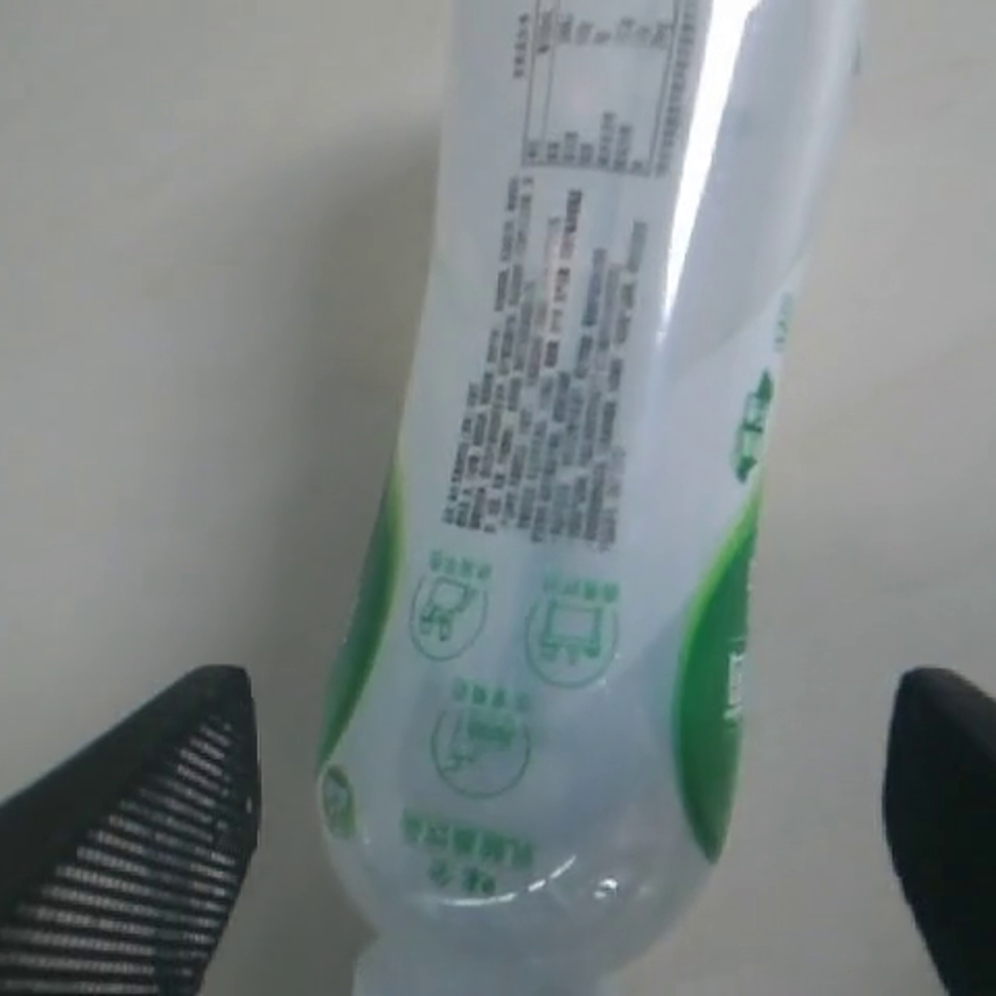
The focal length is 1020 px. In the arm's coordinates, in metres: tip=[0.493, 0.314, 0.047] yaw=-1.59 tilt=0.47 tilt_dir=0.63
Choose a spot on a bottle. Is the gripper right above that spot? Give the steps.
Bottle: at (573, 521)
Spot straight below the gripper: (599, 728)
Gap right in the image: about -0.003 m
Gap up in the image: about 0.026 m
Image right, in the arm's axes = (cos(yaw), sin(yaw)) = (cos(-1.59), sin(-1.59)) = (-0.019, -1.000)
Image up, in the arm's axes = (-sin(yaw), cos(yaw)) = (1.000, -0.019)
Move = gap right * image right + gap up * image up = -0.003 * (-0.019, -1.000) + 0.026 * (1.000, -0.019) = (0.026, 0.003) m
New position = tip + move = (0.493, 0.314) + (0.026, 0.003) = (0.519, 0.317) m
Length of the move = sqrt(0.026^2 + 0.003^2) = 0.026 m
Lined up (within 0.02 m)? 0.026 >= 0.02, so no
